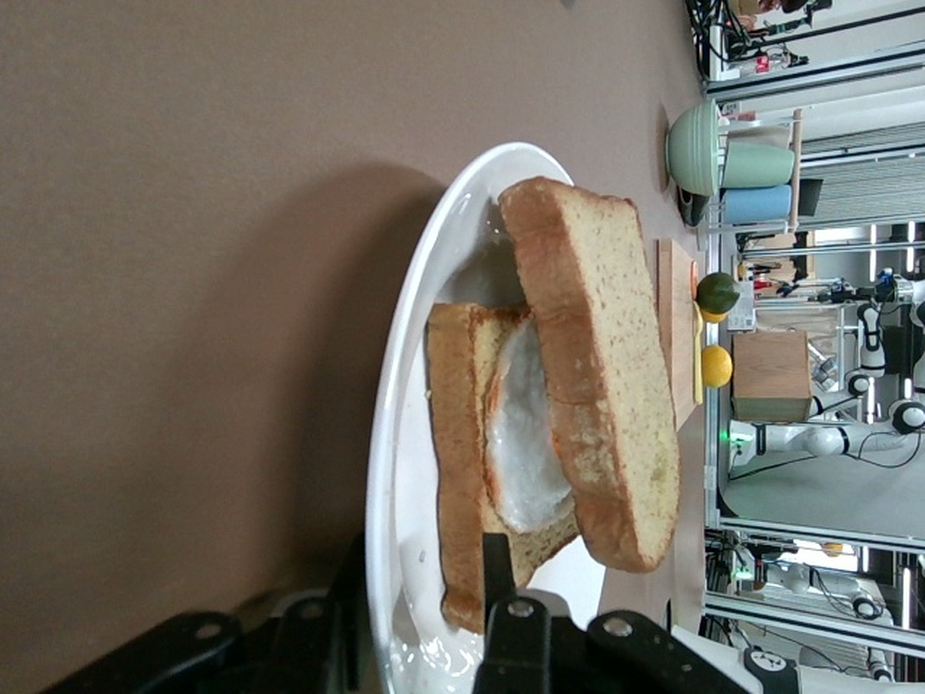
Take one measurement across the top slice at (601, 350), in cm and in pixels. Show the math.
True size ≈ 13.1 cm
Opposite edges: (563, 183), (651, 568)
Size in pixels = √((651 - 563)² + (568 - 183)²) = 395 px
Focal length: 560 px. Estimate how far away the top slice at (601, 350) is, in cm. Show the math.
Distance = focal length × true size / size in pixels = 560 × 13.1 / 395 = 18.6 cm
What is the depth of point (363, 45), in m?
0.165
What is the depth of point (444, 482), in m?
0.190
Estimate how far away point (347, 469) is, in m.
0.158
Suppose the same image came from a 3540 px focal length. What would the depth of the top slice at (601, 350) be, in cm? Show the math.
Distance = focal length × true size / size in pixels = 3540 × 13.1 / 395 = 117.4 cm
